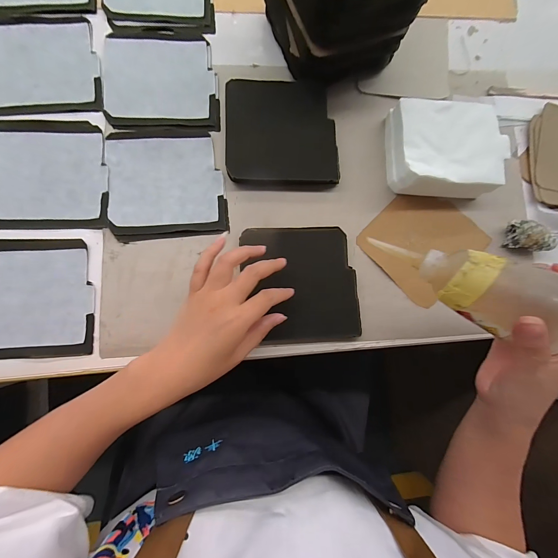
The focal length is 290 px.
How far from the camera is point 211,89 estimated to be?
0.369m

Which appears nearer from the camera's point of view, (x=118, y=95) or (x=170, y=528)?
(x=170, y=528)

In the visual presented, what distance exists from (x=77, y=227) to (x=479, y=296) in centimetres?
41.8

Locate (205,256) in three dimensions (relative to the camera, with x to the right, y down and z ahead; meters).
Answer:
(-0.072, -0.022, 0.280)

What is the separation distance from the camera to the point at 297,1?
0.305 metres

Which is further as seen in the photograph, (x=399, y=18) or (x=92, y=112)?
(x=92, y=112)

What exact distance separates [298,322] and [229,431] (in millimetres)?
143

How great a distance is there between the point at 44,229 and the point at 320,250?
0.325m

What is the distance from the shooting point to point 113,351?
0.321 m

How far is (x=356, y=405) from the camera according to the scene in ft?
1.665

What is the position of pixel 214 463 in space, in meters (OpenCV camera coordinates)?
(-0.060, 0.170, 0.265)

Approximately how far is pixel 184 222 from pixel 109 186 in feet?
0.317

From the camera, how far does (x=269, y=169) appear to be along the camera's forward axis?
1.172ft

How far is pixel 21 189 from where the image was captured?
336mm

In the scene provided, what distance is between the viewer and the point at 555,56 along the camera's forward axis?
418mm

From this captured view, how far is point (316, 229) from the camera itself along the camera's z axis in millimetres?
355

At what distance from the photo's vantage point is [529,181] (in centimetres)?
39.2

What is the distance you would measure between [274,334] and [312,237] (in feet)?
0.415

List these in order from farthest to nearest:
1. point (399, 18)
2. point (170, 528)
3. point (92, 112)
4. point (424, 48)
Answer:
point (424, 48), point (92, 112), point (399, 18), point (170, 528)

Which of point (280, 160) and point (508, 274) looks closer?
point (508, 274)

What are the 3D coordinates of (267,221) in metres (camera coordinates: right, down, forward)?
(-0.015, -0.073, 0.363)

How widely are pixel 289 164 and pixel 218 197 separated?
0.318 feet

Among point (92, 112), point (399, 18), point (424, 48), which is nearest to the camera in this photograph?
point (399, 18)
